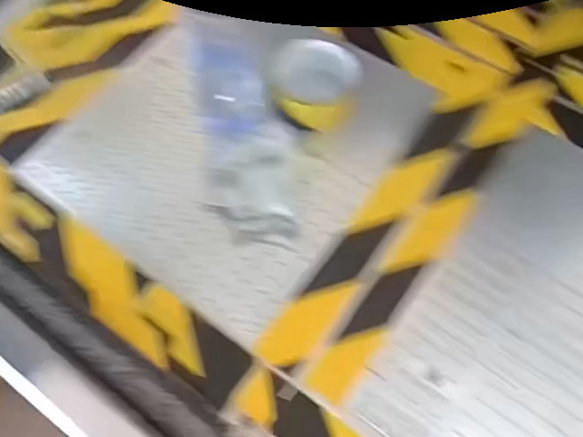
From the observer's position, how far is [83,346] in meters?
0.449

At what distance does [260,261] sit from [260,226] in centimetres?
3.1

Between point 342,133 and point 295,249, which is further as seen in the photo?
point 342,133

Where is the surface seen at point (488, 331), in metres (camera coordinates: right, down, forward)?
(0.163, 0.094, 0.456)

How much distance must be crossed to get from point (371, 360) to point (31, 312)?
294 millimetres

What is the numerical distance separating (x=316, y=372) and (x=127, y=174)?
0.252m

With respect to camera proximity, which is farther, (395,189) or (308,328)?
(395,189)

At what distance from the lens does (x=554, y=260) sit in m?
0.608

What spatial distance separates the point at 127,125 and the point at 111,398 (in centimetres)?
25.7

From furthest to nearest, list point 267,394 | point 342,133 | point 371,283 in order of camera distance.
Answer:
point 342,133 > point 371,283 > point 267,394

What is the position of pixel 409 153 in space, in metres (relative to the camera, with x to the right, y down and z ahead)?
(0.115, -0.064, 0.529)

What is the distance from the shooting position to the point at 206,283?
18.01 inches

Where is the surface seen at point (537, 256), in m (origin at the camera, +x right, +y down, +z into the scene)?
(0.274, 0.043, 0.617)

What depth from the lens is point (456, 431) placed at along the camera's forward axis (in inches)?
16.40

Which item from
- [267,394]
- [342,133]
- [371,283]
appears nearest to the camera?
[267,394]

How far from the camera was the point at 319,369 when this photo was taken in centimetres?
43.3

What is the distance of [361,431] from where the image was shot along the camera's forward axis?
0.419 meters

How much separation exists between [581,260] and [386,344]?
0.276 metres

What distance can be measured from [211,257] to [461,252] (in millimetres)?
222

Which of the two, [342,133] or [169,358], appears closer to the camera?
[169,358]

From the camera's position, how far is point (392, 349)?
1.454 ft

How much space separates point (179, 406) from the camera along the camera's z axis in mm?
432

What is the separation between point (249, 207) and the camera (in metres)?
0.480
